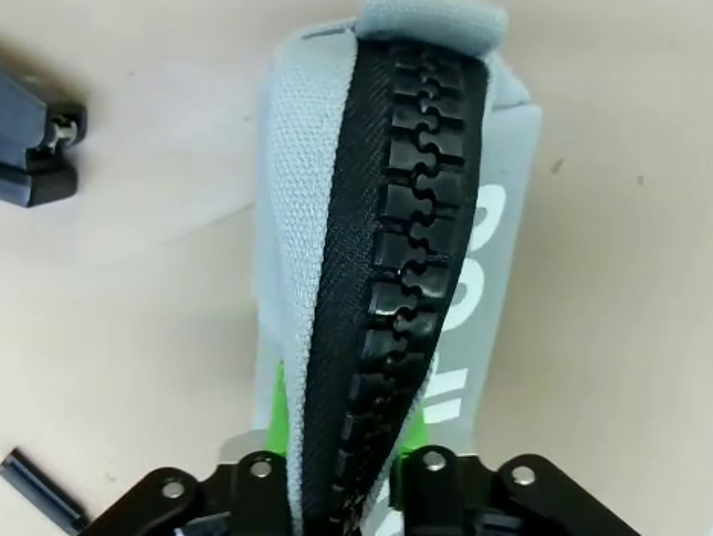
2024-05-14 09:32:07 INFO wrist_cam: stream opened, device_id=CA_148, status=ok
Q1. Would the spot at <426, 144> be more than 5 cm from the camera in this shot?
A1. Yes

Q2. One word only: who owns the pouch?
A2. Unknown

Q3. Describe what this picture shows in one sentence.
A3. A light grey-blue fabric pouch with a chunky black zipper sits between black gripper fingers over a pale surface, with a couple of dark objects off to the left.

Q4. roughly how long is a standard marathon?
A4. A marathon is about 42.2 km long.

Q5. Please tell me the depth of the pouch near <312, 174> as seen from the camera. Answer in a sentence.
A5. The camera sees the pouch near <312, 174> at a depth of 8.7 cm.

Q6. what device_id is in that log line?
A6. The device_id is CA_148.

